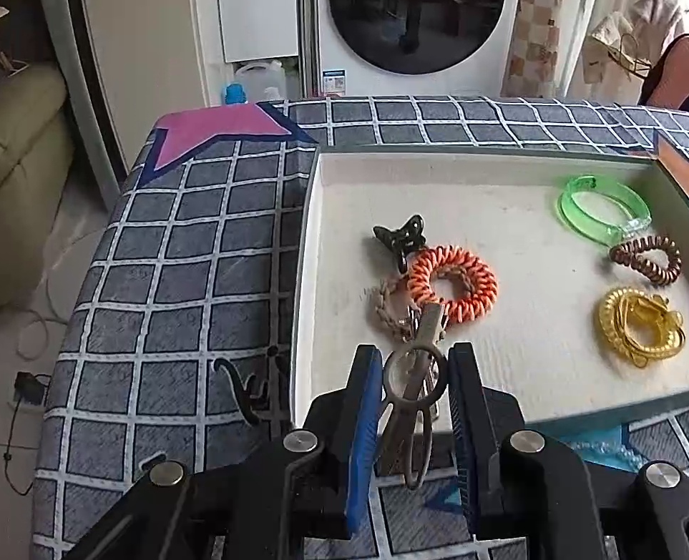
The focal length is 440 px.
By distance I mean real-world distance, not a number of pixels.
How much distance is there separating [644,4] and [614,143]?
0.718 m

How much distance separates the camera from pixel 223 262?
0.289 m

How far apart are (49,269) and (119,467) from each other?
1.090m

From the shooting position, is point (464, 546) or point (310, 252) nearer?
point (464, 546)

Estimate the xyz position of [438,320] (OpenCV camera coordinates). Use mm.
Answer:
(29, 13, 137)

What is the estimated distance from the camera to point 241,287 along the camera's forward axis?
10.76 inches

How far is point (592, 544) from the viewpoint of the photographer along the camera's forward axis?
0.165 feet

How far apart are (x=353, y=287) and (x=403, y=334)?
0.048 m

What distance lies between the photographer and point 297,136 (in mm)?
383

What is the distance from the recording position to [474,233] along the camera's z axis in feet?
0.955

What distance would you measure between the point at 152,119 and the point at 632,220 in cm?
100.5

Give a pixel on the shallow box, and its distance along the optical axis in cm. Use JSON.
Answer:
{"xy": [308, 256], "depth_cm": 25.8}

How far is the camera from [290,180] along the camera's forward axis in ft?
1.118

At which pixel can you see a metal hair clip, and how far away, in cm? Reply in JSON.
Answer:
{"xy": [411, 399], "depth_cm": 12.5}

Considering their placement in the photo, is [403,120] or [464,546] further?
[403,120]

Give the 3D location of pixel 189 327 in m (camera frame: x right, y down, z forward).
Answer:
(-0.094, 0.030, 0.255)

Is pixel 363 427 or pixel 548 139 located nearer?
pixel 363 427

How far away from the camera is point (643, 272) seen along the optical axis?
0.243 m

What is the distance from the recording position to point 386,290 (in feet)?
0.827
